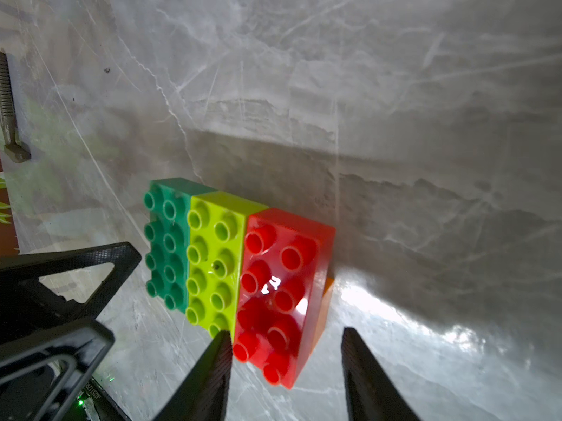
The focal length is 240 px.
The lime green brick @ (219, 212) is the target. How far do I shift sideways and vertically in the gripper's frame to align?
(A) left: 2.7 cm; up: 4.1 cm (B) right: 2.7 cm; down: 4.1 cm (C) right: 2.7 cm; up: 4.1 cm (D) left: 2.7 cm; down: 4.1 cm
A
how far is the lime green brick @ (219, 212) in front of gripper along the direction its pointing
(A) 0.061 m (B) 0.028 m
B
